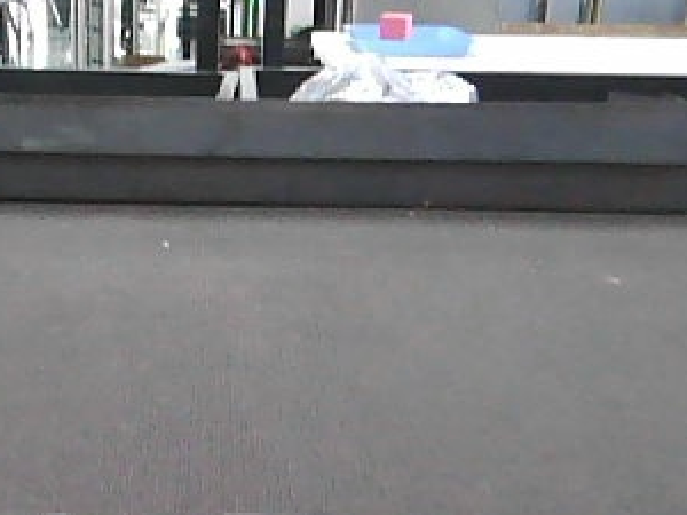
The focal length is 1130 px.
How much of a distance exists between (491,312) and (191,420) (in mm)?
232

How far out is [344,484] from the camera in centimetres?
48.3

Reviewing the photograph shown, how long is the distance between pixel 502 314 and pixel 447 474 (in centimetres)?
20.9

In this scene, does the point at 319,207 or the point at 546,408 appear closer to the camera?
the point at 546,408

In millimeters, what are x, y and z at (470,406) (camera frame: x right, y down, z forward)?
(61, 73, 568)

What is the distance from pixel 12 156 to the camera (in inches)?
34.56

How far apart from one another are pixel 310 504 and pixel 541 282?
1.106ft

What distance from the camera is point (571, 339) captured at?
2.181ft

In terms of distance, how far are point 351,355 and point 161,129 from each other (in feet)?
1.098

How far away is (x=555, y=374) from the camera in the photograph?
0.612m

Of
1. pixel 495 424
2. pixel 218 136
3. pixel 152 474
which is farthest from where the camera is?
pixel 218 136

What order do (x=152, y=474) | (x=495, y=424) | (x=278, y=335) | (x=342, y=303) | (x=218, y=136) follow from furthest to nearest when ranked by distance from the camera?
(x=218, y=136)
(x=342, y=303)
(x=278, y=335)
(x=495, y=424)
(x=152, y=474)

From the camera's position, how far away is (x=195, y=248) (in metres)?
0.790

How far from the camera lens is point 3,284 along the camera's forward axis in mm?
700

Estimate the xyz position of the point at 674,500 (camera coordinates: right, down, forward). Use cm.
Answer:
(13.5, 10.1, 49.2)

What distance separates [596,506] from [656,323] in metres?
0.240

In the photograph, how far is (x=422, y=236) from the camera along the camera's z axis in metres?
0.838

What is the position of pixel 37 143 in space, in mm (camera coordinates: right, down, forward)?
(-239, -91, 870)

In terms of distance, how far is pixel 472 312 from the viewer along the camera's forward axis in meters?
0.694

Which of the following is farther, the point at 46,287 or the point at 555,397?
the point at 46,287

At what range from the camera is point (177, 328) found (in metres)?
0.643

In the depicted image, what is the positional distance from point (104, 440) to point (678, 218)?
1.837 ft

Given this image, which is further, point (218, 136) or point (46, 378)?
point (218, 136)
